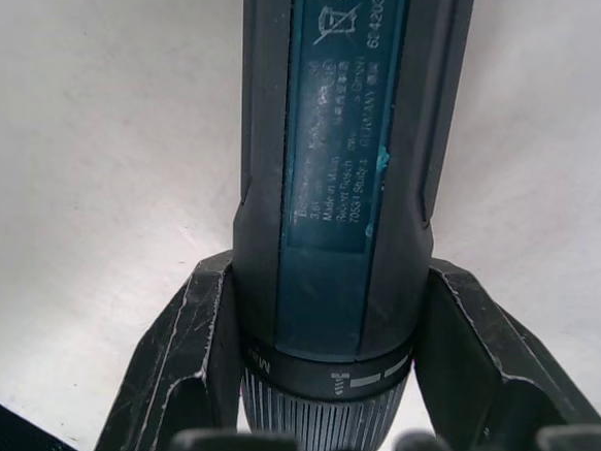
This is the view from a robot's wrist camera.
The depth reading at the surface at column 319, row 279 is 6.8cm.
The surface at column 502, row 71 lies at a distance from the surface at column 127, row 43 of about 8.1cm.
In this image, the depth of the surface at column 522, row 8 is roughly 7.8cm.
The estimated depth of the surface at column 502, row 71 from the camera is 8.4cm.
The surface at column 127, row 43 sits 8.8cm from the camera.
